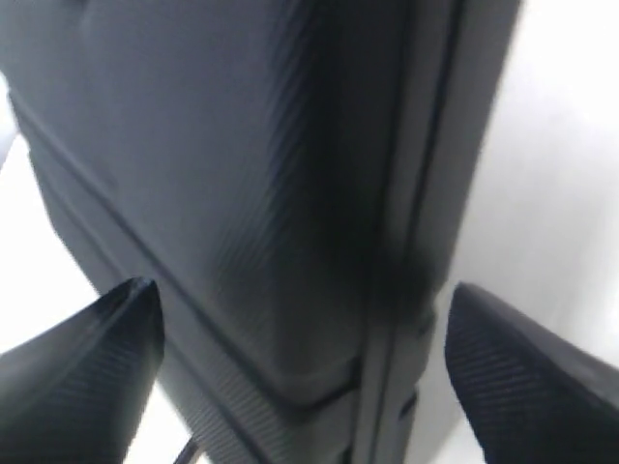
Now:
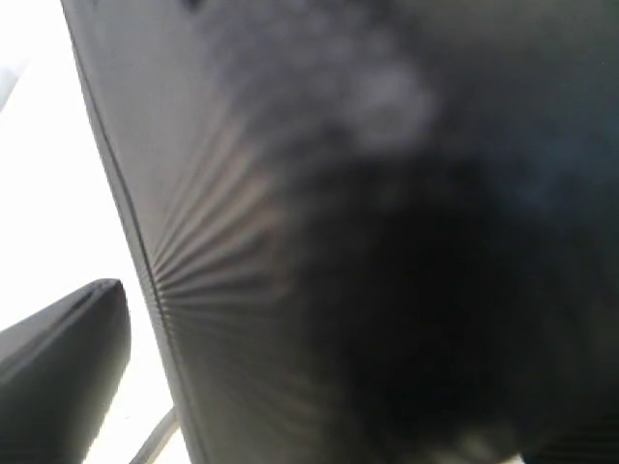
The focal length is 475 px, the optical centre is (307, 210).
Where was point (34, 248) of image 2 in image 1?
[23, 318]
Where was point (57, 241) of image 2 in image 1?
[42, 309]
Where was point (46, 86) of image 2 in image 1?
[28, 165]
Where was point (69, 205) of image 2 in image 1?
[50, 275]
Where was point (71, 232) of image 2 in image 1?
[53, 300]
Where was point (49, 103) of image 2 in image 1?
[31, 181]
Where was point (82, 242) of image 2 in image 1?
[63, 308]
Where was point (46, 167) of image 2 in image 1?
[30, 241]
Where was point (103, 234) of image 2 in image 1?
[79, 299]
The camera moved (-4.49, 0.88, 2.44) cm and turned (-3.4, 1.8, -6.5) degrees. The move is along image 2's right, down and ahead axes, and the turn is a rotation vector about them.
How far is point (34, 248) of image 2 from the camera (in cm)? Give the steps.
Same point in image 1: (23, 318)
Lens distortion: small
With the camera's turn undone = (23, 318) rotated by (3.4, -1.8, 6.5) degrees = (-4, 257)
Shift in x = -4 − 34 = -38 px
Pixels from centre = -4 − 307 = -311 px
Depth = (focal length × move right − pixels from centre × move ahead) / shift = (475 × (-4.49) − (-311) × 2.44) / (-38) = (-2132.75 − (-758.84)) / (-38) = -1373.91 / (-38) = 36.2 cm
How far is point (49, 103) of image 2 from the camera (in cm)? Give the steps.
Same point in image 1: (31, 181)
Lens distortion: small
With the camera's turn undone = (31, 181) rotated by (3.4, -1.8, 6.5) degrees = (15, 119)
Shift in x = 15 − 49 = -34 px
Pixels from centre = 15 − 307 = -292 px
Depth = (focal length × move right − pixels from centre × move ahead) / shift = (475 × (-4.49) − (-292) × 2.44) / (-34) = (-2132.75 − (-712.48)) / (-34) = -1420.27 / (-34) = 41.8 cm
